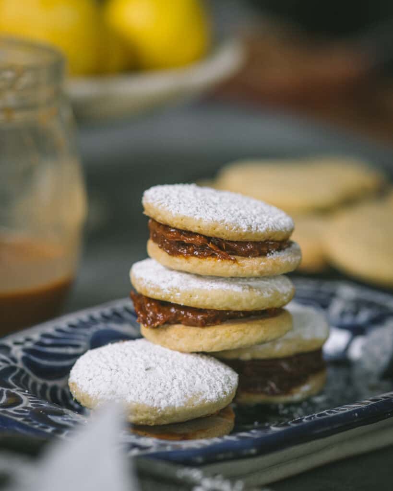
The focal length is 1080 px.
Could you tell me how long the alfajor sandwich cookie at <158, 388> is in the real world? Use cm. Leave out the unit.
5.5
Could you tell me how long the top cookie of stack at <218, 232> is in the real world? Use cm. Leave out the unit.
5.6
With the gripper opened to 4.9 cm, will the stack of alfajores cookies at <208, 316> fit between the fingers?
No
